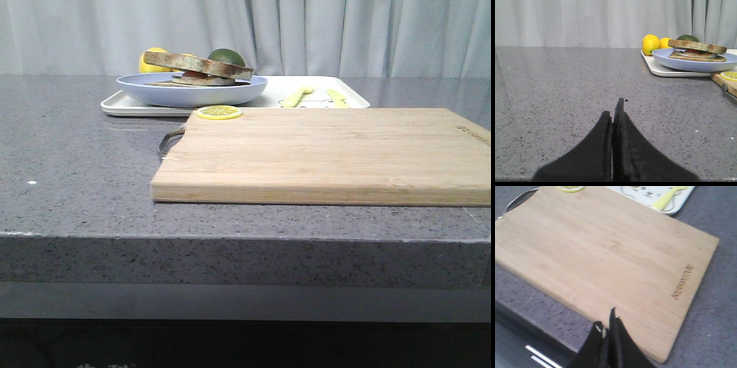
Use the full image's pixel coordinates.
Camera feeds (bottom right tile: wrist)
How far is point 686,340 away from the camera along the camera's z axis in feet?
1.080

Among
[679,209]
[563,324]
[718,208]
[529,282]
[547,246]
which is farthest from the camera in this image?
[718,208]

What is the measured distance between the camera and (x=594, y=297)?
1.076 ft

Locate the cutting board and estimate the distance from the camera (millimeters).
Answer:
[594,254], 369 millimeters

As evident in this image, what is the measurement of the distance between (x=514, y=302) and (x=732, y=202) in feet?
1.545

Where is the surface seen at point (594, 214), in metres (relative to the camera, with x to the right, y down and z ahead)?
(-0.039, -0.110, 0.418)

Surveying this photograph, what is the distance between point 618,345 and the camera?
8.8 cm

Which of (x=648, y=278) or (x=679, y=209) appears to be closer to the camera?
(x=648, y=278)

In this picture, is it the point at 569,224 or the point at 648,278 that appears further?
the point at 569,224

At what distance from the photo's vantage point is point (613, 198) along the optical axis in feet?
1.471

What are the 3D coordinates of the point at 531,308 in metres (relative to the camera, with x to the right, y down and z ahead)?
(-0.115, 0.043, 0.323)

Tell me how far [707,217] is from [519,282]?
1.211ft

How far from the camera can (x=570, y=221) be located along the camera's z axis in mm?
401

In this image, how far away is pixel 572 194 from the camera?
43.9 centimetres

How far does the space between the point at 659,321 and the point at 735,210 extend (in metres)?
0.325

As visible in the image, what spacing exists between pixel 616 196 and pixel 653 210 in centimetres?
7.6

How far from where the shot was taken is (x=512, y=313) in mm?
326

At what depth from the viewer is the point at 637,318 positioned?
0.318 m
